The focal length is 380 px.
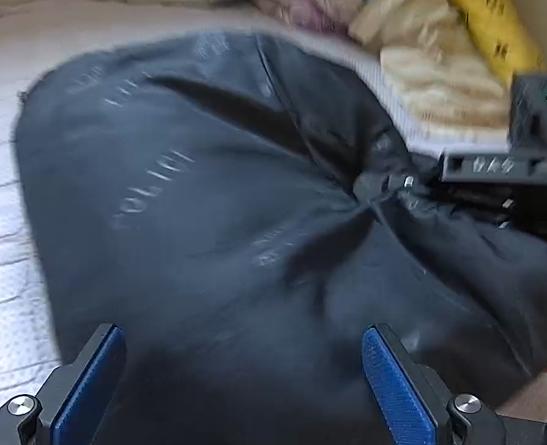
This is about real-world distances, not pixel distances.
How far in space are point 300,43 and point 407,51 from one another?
0.625 ft

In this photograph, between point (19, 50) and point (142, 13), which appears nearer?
point (19, 50)

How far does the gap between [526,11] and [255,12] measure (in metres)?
0.673

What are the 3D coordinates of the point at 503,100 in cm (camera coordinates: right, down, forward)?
(40.3, -21.1, 54.6)

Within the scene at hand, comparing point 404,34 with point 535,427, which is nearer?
point 535,427

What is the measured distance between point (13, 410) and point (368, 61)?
683mm

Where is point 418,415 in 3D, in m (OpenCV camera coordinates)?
(0.033, 0.042, 0.071)

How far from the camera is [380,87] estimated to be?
551mm

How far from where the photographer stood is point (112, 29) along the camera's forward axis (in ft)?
1.873

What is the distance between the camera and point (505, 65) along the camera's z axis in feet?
1.807

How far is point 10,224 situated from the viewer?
27.8cm

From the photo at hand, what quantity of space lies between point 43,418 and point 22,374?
19.5 cm

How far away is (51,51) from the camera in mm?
496

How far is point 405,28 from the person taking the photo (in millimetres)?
574

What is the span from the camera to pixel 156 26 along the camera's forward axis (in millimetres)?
596

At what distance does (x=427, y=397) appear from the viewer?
0.075 meters

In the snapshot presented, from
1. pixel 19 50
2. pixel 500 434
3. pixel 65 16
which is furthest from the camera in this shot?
pixel 65 16

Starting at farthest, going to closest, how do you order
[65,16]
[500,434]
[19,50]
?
[65,16]
[19,50]
[500,434]

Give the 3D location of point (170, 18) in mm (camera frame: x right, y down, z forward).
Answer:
(-189, -390, 629)

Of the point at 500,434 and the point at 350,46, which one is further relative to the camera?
the point at 350,46

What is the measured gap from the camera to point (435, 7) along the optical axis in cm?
55.6

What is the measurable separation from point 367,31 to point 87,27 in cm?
51.1

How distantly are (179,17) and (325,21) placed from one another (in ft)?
0.920
